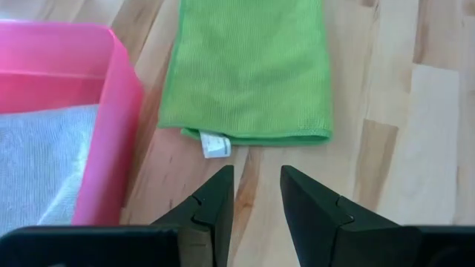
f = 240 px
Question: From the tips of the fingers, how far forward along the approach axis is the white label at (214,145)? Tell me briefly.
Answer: I'd say 0.095 metres.

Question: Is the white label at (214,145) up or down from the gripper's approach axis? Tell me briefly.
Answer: It's down in the gripper's frame.

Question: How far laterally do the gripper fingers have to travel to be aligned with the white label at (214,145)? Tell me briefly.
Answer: Should be 0.032 metres to the left.

